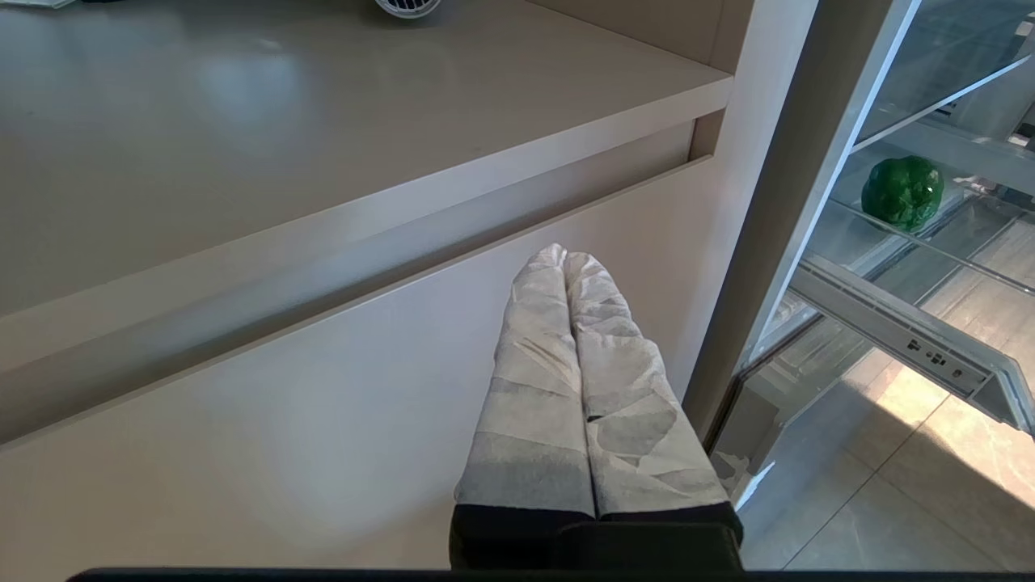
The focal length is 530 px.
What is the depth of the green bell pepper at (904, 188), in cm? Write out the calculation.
Real span ≈ 8.0 cm
Edges: (889, 223), (918, 157)
Apparent span = sqrt((918 - 889)^2 + (223 - 157)^2) = 72 px
Distance from the camera = focal length * real span / apparent span = 530 * 8.0 / 72 = 58.9 cm
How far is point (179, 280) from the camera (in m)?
0.189
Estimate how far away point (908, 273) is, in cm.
61.3
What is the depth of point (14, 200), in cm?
19.7
